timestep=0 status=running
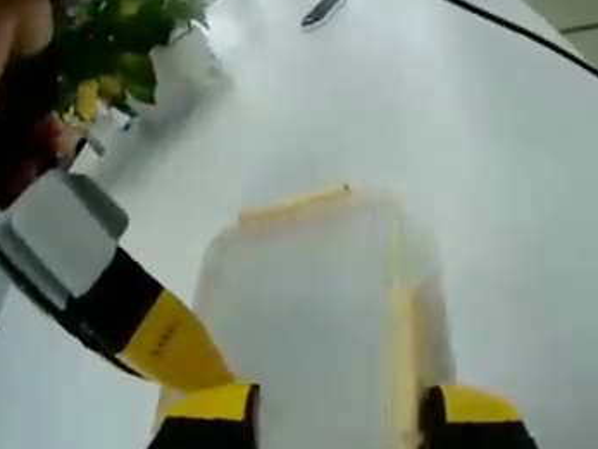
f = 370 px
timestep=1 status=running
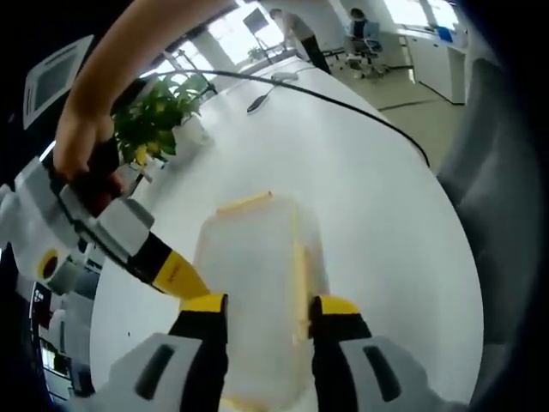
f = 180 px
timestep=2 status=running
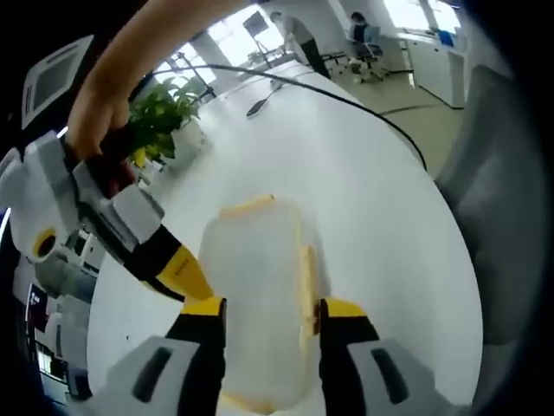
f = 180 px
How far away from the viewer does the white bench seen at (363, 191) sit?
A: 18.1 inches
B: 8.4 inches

B

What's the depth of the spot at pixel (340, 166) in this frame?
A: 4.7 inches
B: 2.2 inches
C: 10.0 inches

C

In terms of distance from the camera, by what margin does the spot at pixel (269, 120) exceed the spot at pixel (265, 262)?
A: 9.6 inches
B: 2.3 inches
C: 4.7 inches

A

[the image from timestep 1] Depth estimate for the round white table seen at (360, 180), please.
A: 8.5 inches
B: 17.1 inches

A

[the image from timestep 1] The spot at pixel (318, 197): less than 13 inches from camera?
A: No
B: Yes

B

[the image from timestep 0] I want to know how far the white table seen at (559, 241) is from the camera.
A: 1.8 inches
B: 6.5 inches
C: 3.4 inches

B

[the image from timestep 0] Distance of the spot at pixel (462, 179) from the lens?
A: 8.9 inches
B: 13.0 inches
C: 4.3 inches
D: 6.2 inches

A

